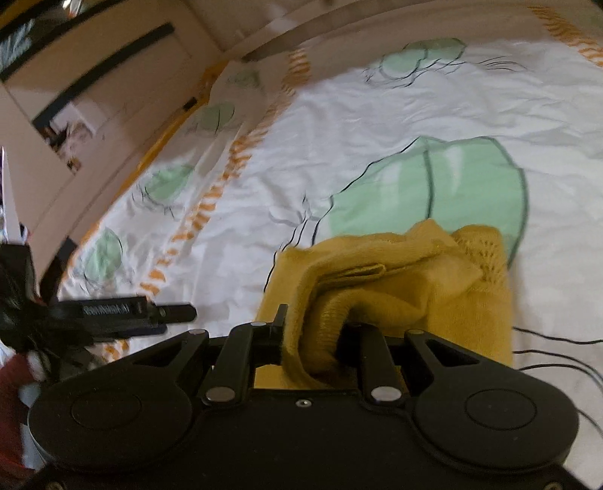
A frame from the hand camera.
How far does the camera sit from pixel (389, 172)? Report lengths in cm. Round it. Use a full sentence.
As far as I can tell, pixel (389, 172) is 28 cm from the camera.
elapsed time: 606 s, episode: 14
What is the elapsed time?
The elapsed time is 606 s.
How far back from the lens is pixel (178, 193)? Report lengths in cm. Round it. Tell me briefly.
Pixel (178, 193) has a depth from the camera of 60 cm.
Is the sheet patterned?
Yes, it's patterned.
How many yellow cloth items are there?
There is one yellow cloth item.
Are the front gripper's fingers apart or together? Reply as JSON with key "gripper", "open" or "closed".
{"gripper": "open"}
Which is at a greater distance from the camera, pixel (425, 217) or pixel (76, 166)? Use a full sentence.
Comparing pixel (425, 217) with pixel (76, 166), the object at greater depth is pixel (76, 166).
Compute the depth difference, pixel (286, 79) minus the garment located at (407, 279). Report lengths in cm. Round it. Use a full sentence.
Relative to the camera, pixel (286, 79) is deeper than the garment located at (407, 279) by 65 cm.
